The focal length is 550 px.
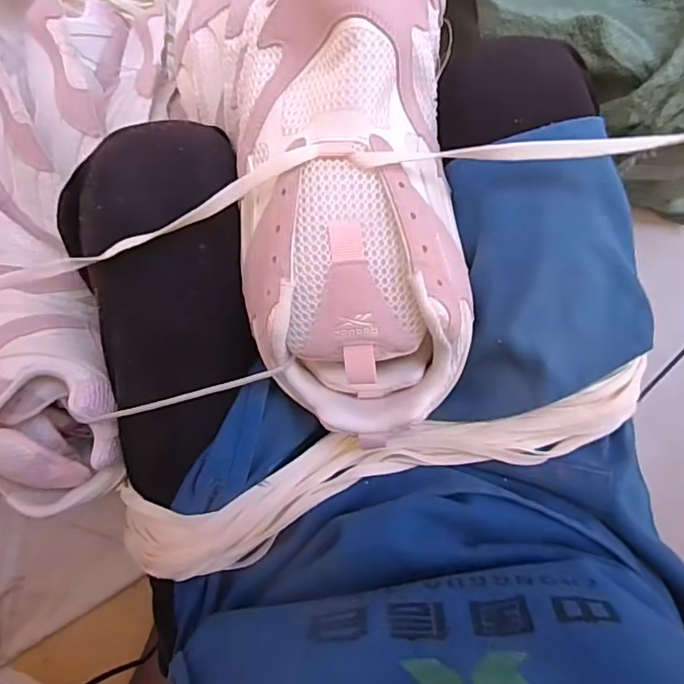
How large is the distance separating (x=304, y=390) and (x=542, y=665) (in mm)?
174

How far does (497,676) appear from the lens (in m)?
0.242

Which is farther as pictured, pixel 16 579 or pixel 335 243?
pixel 16 579

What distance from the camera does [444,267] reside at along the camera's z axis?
0.278 meters

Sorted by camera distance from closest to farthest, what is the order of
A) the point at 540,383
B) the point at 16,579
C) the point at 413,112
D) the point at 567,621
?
the point at 567,621 < the point at 413,112 < the point at 540,383 < the point at 16,579

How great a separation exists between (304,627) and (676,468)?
809 millimetres

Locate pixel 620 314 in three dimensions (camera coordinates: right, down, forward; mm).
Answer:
(171, -17, 337)

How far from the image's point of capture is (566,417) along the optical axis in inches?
13.43

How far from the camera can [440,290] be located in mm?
268

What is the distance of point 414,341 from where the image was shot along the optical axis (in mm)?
284

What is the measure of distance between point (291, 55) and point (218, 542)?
27.4cm

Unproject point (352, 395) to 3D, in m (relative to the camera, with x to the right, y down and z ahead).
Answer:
(0.006, 0.031, 0.321)

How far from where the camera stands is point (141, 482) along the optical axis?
360 millimetres

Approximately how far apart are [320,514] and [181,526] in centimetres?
8.3

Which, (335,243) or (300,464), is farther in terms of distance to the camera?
(300,464)

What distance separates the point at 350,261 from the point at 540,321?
0.403 feet

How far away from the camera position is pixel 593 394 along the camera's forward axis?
1.115 ft

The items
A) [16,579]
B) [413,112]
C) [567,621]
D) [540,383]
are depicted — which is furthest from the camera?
[16,579]

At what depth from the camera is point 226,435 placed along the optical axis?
32.7cm

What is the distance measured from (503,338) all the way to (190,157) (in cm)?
20.3

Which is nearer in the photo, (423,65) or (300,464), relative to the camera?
(423,65)

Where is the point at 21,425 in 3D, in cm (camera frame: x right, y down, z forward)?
(-22.5, 5.9, 38.6)

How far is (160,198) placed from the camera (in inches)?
11.02
